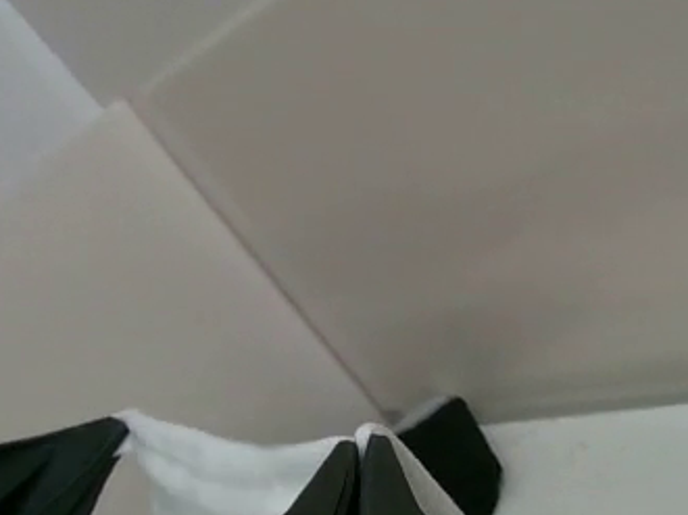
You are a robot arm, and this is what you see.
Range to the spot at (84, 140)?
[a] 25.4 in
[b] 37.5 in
[b]
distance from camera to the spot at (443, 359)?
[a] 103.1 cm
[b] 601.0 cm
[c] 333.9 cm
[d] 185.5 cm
[a]
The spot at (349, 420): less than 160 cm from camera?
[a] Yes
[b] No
[a]
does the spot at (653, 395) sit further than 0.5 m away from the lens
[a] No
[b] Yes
[b]
